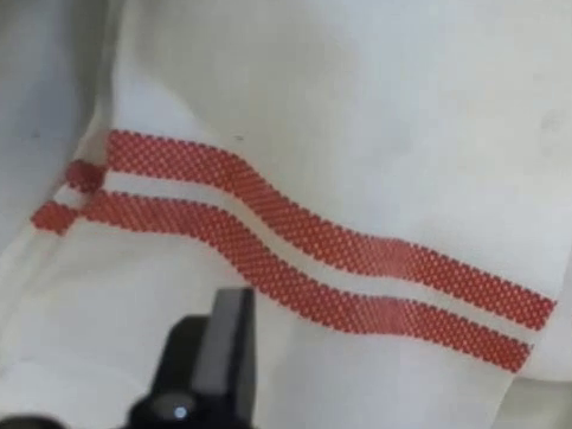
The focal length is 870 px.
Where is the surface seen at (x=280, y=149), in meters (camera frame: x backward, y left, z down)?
(-0.210, 0.001, -0.016)

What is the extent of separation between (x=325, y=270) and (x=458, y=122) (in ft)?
0.162

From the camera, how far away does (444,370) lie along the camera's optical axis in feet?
0.759

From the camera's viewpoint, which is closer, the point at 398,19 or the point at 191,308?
the point at 398,19

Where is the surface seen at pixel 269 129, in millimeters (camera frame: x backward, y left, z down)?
(-209, 4, -20)

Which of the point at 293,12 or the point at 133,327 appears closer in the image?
the point at 293,12

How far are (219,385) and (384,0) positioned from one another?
112 mm

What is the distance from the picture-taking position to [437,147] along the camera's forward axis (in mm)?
212

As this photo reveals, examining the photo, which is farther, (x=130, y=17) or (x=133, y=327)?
(x=133, y=327)

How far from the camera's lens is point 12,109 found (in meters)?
0.215

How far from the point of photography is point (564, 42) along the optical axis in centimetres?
20.9

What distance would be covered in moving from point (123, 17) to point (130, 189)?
1.61 inches

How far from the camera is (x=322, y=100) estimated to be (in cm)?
20.6

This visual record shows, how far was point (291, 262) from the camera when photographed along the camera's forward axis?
218 millimetres

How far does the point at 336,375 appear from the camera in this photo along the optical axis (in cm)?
23.1

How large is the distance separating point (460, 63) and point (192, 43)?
6.4 centimetres

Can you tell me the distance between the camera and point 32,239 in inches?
8.76
